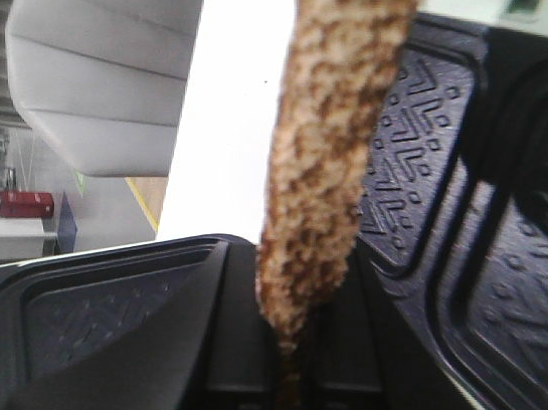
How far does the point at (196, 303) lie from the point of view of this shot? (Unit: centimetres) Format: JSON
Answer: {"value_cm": 8.7}
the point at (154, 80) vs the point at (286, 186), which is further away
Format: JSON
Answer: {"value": "point at (154, 80)"}
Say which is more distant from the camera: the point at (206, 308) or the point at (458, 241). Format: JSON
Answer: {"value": "point at (458, 241)"}
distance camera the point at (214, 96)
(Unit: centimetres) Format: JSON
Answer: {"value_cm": 55.5}
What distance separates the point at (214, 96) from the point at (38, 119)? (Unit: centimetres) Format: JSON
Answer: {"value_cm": 68.9}
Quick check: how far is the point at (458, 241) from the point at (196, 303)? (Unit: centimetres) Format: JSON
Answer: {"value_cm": 15.5}
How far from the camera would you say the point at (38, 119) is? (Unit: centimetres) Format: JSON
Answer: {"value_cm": 108.2}
